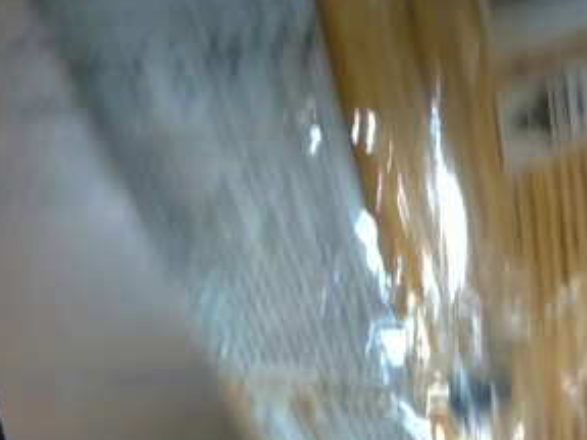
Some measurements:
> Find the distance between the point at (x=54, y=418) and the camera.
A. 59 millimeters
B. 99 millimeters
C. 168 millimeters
C. 168 millimeters
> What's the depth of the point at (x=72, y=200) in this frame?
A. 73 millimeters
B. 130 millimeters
B. 130 millimeters
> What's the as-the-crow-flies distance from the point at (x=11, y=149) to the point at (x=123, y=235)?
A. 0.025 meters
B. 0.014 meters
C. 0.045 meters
A. 0.025 meters
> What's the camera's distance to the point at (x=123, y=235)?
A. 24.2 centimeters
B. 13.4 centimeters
B. 13.4 centimeters
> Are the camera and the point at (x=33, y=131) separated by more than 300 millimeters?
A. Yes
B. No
B. No
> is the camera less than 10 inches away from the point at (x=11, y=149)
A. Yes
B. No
A. Yes
